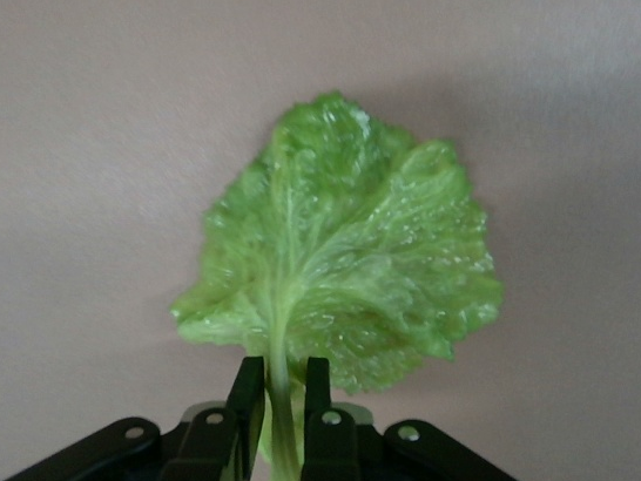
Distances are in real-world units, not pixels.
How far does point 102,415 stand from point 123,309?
0.06 m

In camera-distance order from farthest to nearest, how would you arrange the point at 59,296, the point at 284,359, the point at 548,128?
the point at 59,296, the point at 548,128, the point at 284,359

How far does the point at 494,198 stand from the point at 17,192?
0.680ft

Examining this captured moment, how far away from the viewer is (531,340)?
0.20 metres

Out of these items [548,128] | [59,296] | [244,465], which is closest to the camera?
[244,465]

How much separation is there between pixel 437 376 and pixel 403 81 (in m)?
0.13

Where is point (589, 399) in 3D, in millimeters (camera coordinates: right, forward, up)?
(123, 210, -73)

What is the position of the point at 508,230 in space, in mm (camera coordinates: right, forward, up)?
(80, 195, 4)

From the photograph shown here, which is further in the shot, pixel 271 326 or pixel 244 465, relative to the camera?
pixel 271 326

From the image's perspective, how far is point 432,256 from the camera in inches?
6.94

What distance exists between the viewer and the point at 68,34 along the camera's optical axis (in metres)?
0.18

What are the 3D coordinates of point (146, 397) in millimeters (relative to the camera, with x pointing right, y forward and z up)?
(-83, 215, -74)

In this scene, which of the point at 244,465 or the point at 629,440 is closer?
the point at 244,465

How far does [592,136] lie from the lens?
7.31 inches

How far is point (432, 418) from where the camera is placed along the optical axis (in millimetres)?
214

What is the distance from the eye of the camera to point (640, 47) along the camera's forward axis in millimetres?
178

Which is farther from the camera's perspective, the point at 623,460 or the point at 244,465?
the point at 623,460

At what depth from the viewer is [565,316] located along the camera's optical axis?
0.662 feet

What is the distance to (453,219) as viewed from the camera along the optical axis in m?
0.18

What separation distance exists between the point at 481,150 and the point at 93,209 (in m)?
0.17

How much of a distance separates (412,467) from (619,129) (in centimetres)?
16.2

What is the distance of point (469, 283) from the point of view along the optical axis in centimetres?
17.8

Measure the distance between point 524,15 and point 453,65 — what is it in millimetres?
32
